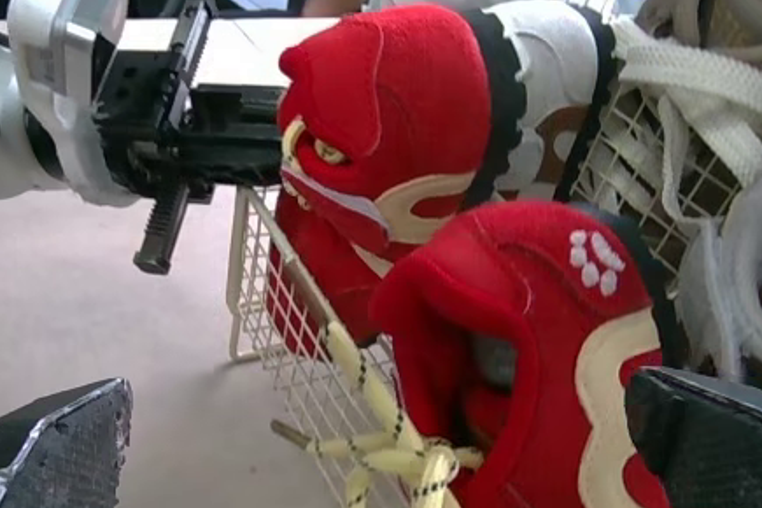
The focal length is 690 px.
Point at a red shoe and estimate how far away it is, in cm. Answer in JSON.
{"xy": [421, 111], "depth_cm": 21.3}
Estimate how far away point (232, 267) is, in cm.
32.8
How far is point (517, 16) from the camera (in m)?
0.242
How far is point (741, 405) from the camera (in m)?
0.079
